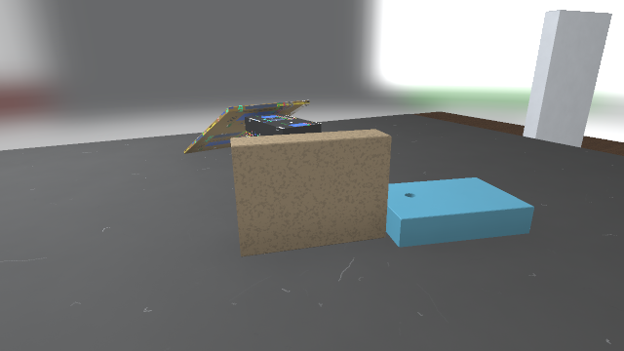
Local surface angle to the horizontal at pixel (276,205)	90 deg
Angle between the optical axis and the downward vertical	72 deg
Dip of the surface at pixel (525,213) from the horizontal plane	89 deg
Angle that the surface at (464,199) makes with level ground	0 deg
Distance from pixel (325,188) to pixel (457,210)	11.5 centimeters
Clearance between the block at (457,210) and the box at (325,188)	0.5 centimeters
